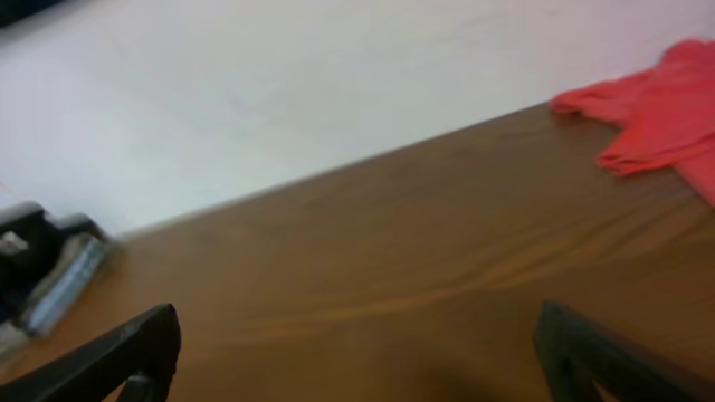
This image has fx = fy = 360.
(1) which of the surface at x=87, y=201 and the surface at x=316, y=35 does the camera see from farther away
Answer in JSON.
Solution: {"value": "surface at x=87, y=201"}
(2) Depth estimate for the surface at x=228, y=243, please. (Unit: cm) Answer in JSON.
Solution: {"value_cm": 52.8}
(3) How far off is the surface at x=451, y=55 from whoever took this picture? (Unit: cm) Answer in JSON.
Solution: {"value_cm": 51.4}
